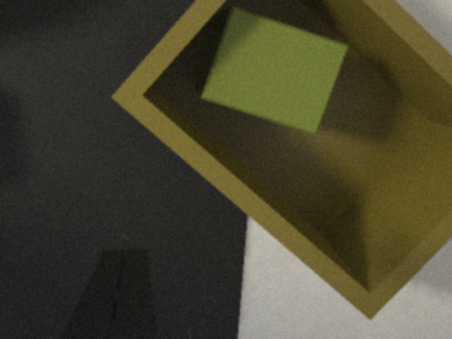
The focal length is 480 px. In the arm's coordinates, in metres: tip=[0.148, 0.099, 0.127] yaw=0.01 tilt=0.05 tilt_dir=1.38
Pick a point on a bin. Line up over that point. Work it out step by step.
Bin: at (375, 134)
Where the gripper would land: (144, 144)
Error right in the image ≈ 0.110 m
Error up in the image ≈ 0.005 m
Image right, in the arm's axes = (cos(yaw), sin(yaw)) = (cos(0.01), sin(0.01)) = (1.000, 0.010)
Image up, in the arm's axes = (-sin(yaw), cos(yaw)) = (-0.010, 1.000)
Move = error right × image right + error up × image up = 0.110 × (1.000, 0.010) + 0.005 × (-0.010, 1.000) = (0.110, 0.006) m
Goal = tip + move = (0.148, 0.099) + (0.110, 0.006) = (0.258, 0.105) m
Length of the move = √(0.110² + 0.006²) = 0.110 m
Lined up to begin with (within 0.02 m)? 0.110 ≥ 0.02, so no
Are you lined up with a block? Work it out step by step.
Block: at (270, 70)
Where the gripper would land: (144, 144)
Error right in the image ≈ 0.049 m
Error up in the image ≈ 0.039 m
Image right, in the arm's axes = (cos(yaw), sin(yaw)) = (cos(0.01), sin(0.01)) = (1.000, 0.010)
Image up, in the arm's axes = (-sin(yaw), cos(yaw)) = (-0.010, 1.000)
Move = error right × image right + error up × image up = 0.049 × (1.000, 0.010) + 0.039 × (-0.010, 1.000) = (0.049, 0.039) m
Goal = tip + move = (0.148, 0.099) + (0.049, 0.039) = (0.197, 0.138) m
Length of the move = √(0.049² + 0.039²) = 0.063 m
Lined up (within 0.02 m)? 0.063 ≥ 0.02, so no
